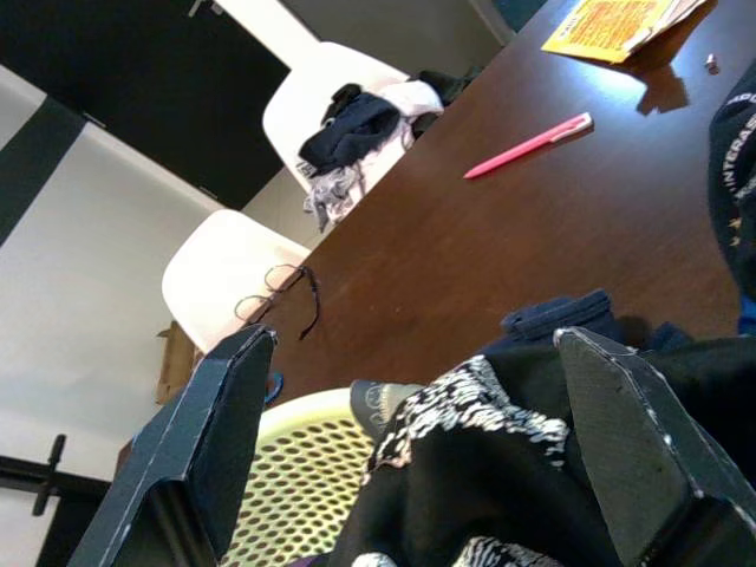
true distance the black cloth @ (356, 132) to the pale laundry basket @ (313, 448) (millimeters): 659
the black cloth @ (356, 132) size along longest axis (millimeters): 190
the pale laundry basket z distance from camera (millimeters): 334
